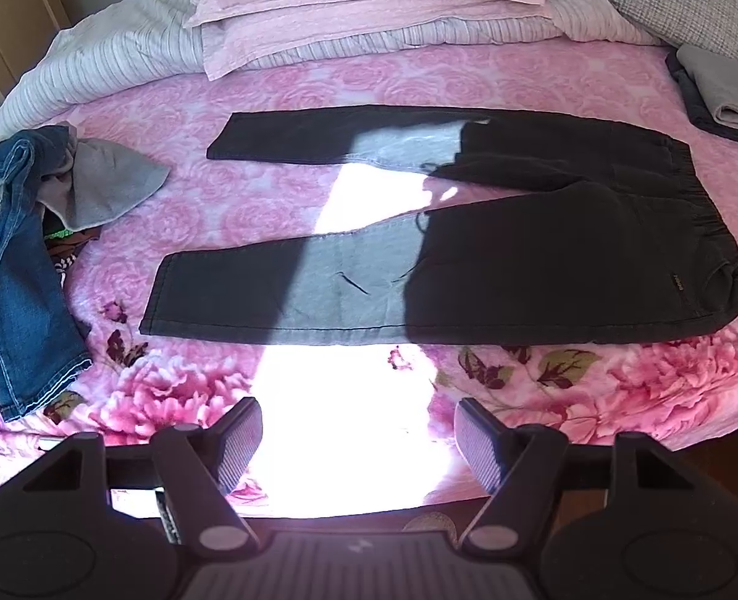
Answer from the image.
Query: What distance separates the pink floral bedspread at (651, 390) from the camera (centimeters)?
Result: roughly 48.4 centimeters
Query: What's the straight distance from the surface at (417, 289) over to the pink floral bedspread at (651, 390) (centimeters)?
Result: roughly 32.0 centimeters
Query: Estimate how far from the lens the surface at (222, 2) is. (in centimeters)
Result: roughly 78.3 centimeters
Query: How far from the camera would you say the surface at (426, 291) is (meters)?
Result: roughly 0.548 meters
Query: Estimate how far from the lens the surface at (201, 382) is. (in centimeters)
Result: roughly 52.0 centimeters
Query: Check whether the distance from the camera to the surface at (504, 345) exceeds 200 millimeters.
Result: yes
